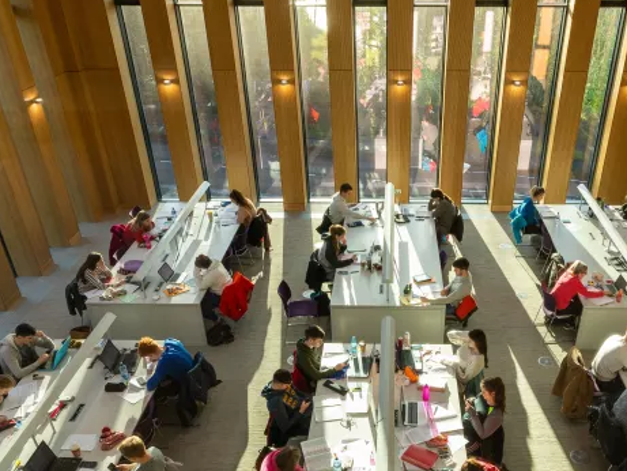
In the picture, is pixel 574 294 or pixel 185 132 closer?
pixel 574 294

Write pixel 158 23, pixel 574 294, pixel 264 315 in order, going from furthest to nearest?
pixel 158 23 → pixel 264 315 → pixel 574 294

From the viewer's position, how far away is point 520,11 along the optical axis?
11523mm

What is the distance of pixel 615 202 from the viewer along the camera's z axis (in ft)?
42.3

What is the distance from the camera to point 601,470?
6.79 m

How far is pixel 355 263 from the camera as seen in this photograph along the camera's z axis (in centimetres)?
968

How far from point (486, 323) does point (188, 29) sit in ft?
25.8

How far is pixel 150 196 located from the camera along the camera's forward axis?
13686mm

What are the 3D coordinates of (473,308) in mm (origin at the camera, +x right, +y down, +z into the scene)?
(2226, 1015, 8577)

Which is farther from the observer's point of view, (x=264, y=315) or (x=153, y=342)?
(x=264, y=315)

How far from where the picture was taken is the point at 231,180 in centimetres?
1344

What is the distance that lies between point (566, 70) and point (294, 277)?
6316 mm

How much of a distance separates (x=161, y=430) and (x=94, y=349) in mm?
1285

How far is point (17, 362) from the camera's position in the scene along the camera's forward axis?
7756mm

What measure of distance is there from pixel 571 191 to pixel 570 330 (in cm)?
485

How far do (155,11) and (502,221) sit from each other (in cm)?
754

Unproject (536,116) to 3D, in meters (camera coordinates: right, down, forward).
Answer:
(4.45, -2.33, 12.59)

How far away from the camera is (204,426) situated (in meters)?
7.94

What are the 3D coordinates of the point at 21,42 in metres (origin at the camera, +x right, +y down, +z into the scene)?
(-4.86, -3.17, 11.92)

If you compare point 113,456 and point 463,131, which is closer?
point 113,456

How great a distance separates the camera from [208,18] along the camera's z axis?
1223cm

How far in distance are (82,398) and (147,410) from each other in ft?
2.38

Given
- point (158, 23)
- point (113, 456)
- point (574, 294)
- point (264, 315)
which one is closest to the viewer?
point (113, 456)
